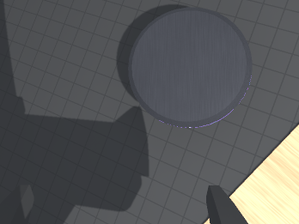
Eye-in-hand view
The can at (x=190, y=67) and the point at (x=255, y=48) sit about 6.1 centimeters from each other.
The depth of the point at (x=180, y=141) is 22.9 centimeters.
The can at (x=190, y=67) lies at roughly 19.4 centimeters from the camera.
